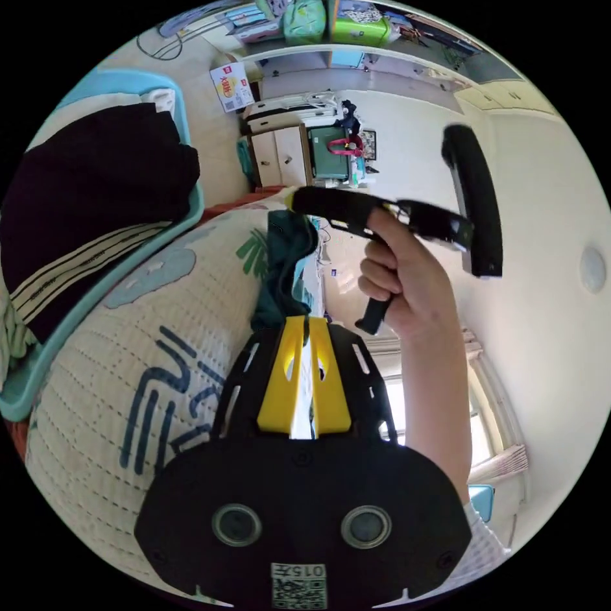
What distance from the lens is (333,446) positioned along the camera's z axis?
0.151ft

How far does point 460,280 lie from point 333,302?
1955mm

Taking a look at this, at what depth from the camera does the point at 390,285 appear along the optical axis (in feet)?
0.482

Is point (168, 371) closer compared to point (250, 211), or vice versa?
point (168, 371)

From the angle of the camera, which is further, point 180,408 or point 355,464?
point 180,408

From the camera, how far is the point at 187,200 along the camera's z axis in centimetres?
29.4

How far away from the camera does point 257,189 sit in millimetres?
1081

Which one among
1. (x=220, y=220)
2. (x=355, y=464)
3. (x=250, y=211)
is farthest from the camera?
(x=250, y=211)

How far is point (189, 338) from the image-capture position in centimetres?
8.7

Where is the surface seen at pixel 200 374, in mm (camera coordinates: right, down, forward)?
(-56, 36, 84)

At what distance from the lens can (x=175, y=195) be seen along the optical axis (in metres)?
0.236

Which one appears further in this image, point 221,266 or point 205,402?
point 221,266

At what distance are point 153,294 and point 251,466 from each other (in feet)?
0.340

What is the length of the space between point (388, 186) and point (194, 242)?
6.945 feet

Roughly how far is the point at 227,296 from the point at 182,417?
8.8 centimetres

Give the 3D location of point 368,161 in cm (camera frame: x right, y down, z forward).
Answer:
(58.2, -136.5, 134.5)

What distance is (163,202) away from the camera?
8.35 inches

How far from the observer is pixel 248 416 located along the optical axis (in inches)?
2.36

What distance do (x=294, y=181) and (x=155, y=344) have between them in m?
1.401

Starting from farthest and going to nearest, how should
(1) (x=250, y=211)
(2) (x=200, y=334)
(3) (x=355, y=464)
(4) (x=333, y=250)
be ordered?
(4) (x=333, y=250)
(1) (x=250, y=211)
(2) (x=200, y=334)
(3) (x=355, y=464)

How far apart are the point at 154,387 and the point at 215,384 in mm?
36

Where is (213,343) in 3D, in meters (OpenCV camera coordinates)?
(-0.056, 0.023, 0.101)

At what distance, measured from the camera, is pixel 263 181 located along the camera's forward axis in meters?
1.137
